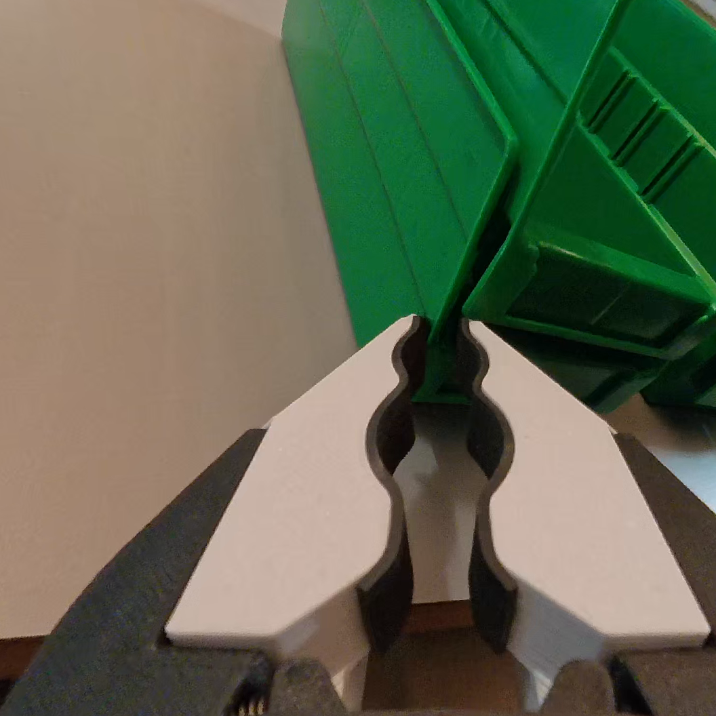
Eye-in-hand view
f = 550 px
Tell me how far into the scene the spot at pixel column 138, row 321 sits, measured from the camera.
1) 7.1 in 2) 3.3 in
1) 7.1 in
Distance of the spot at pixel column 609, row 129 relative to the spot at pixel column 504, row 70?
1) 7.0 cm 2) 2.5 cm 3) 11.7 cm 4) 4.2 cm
3) 11.7 cm
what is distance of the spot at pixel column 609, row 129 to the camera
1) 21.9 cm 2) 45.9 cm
1) 21.9 cm
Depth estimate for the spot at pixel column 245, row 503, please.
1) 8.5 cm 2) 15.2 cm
1) 8.5 cm
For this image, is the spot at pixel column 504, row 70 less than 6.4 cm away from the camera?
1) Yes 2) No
2) No
